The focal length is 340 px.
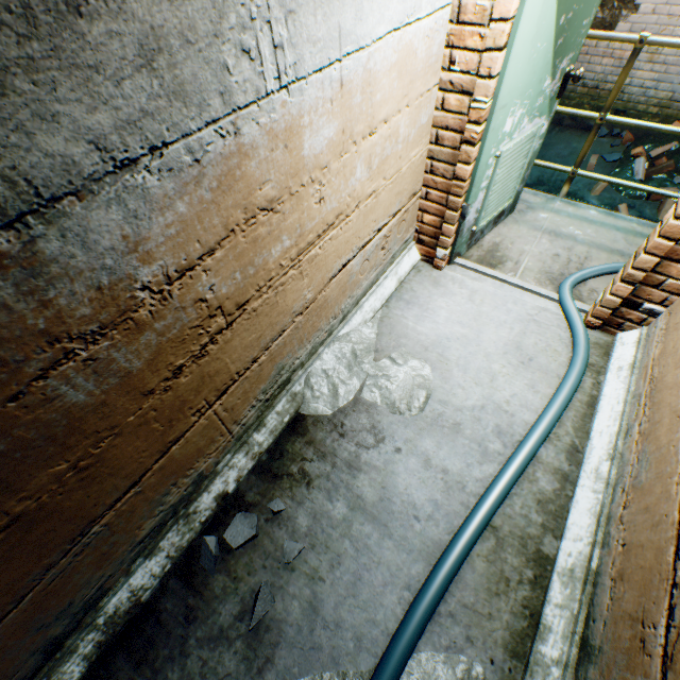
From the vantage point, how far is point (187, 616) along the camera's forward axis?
61.6 inches

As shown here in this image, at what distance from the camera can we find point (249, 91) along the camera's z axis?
0.99 meters

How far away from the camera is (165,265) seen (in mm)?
1011

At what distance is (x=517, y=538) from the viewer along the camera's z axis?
1699mm

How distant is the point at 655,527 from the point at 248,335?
175 cm

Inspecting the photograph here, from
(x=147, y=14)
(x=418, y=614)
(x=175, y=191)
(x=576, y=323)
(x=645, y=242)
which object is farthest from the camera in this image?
(x=576, y=323)

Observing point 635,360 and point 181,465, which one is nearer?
point 181,465

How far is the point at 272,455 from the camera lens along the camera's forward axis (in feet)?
6.54

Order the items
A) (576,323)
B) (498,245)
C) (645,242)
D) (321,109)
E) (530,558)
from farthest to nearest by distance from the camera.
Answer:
1. (498,245)
2. (576,323)
3. (645,242)
4. (530,558)
5. (321,109)

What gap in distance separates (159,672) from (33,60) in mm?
2115

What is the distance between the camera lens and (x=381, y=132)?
1.69 metres

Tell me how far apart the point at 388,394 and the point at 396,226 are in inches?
46.4

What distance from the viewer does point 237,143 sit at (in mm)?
1033

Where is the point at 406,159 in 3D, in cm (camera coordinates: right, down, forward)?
(40, -109, 206)

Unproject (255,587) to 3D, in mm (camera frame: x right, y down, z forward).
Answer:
(-403, 1178, 1621)

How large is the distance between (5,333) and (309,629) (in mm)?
1635

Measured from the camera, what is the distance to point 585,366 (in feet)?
7.18

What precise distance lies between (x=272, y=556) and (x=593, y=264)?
127 inches

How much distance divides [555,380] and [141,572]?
2.54 meters

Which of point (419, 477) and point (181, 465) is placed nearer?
point (181, 465)

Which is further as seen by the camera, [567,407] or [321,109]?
[567,407]

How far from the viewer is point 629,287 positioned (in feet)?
6.89

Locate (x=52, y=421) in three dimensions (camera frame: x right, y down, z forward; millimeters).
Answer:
(-790, 224, 935)
